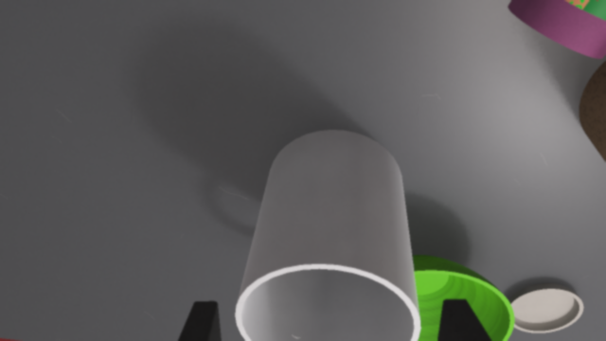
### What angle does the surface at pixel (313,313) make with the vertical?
0 degrees

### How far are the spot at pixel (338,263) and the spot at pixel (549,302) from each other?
25 centimetres

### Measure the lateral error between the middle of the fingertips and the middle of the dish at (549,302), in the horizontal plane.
24 centimetres

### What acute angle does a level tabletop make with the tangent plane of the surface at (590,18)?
7 degrees

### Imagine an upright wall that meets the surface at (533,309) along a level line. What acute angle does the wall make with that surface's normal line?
0 degrees

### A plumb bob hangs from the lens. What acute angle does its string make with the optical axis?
37 degrees

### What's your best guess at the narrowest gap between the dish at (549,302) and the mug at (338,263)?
13 centimetres

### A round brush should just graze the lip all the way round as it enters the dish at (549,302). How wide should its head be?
5 centimetres

